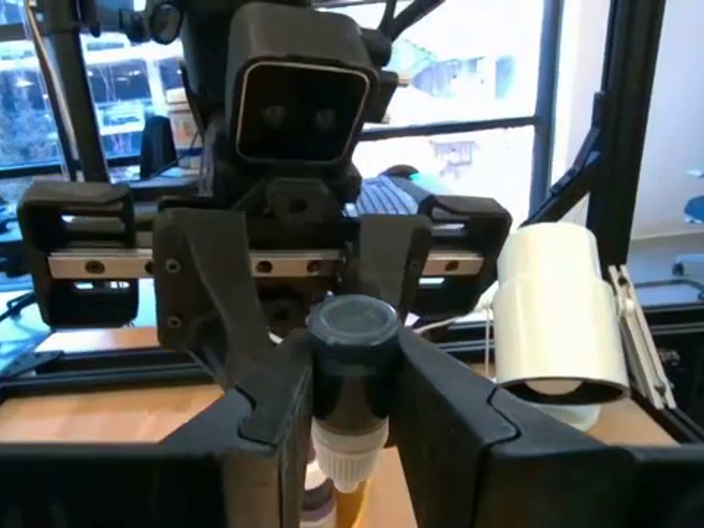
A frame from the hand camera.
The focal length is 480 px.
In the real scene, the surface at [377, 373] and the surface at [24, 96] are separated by 3486 millimetres, point to point.
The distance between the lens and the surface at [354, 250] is 183 millimetres.
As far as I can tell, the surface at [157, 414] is 506 millimetres from the camera.
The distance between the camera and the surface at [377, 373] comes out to 92 millimetres.
